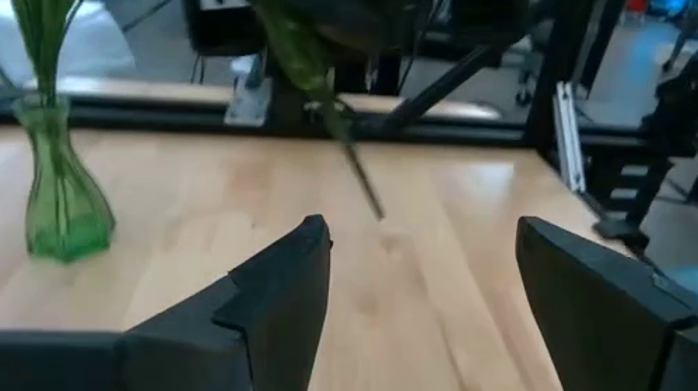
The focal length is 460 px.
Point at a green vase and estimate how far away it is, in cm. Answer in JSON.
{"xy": [69, 218], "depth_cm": 36.3}
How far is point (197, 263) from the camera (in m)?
0.387
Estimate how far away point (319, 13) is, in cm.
18.0
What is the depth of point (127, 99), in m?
0.613
